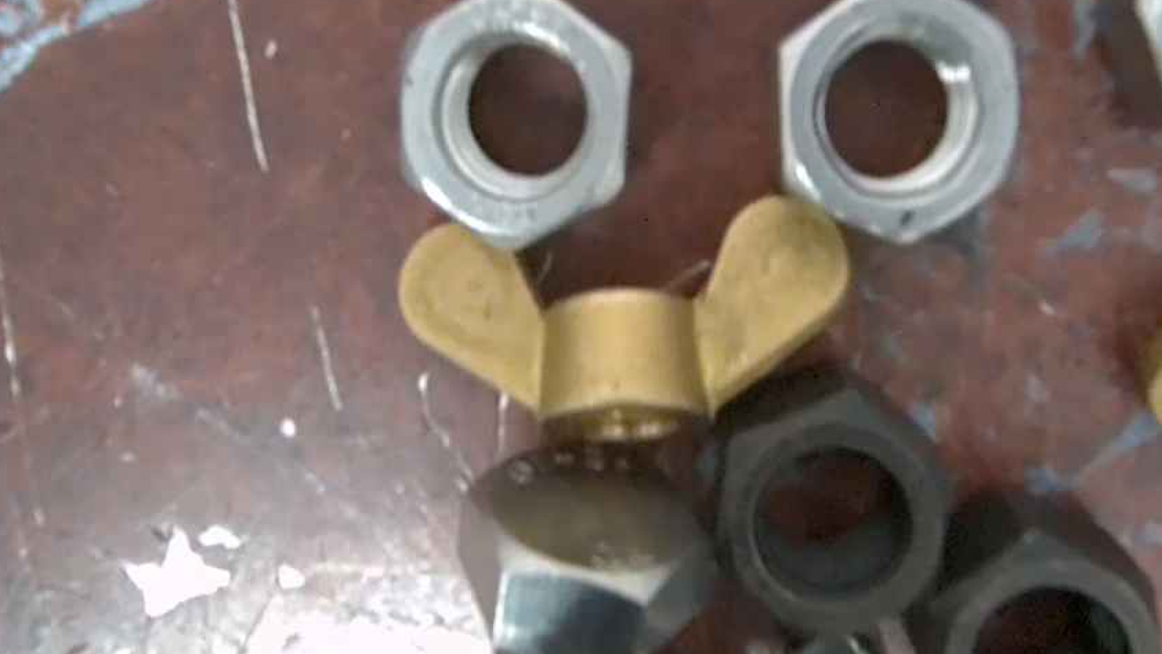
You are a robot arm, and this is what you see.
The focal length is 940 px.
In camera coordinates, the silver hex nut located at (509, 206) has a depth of 9.7 cm.
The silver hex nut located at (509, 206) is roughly 2.6 cm across.
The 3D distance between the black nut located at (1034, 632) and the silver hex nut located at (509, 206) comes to 7.7 cm.
